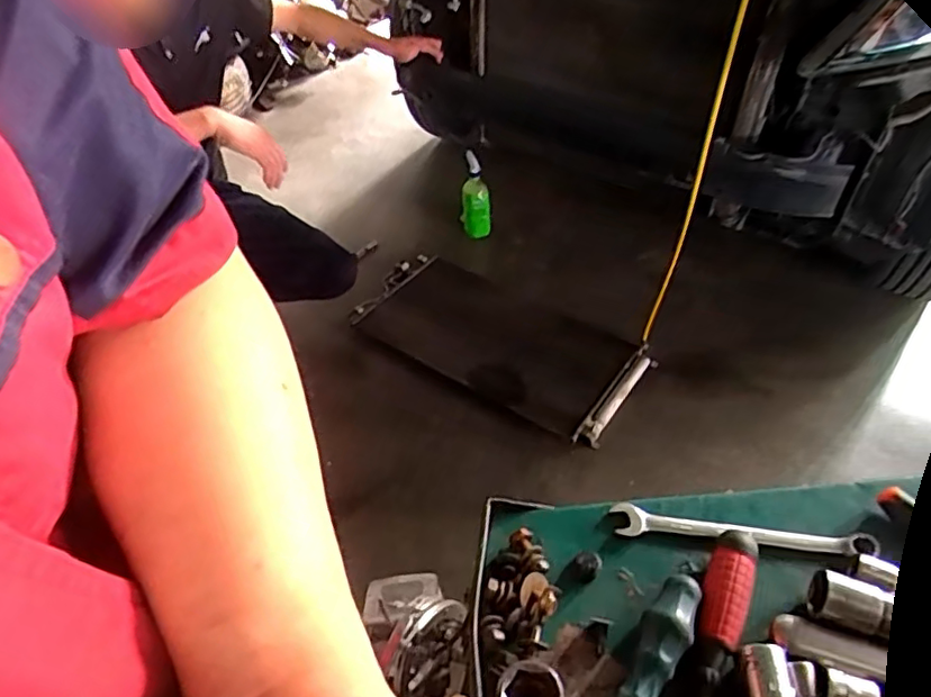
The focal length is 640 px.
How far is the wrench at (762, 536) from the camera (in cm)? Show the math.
Edge pixels: (609, 514), (879, 550)
True span across the line of sight ≈ 17.7 cm
Span in pixels = √((879 − 609)² + (550 − 514)²) = 272 px
Depth = focal length × true span ÷ span in pixels = 640 × 17.7 ÷ 272 = 41.6 cm
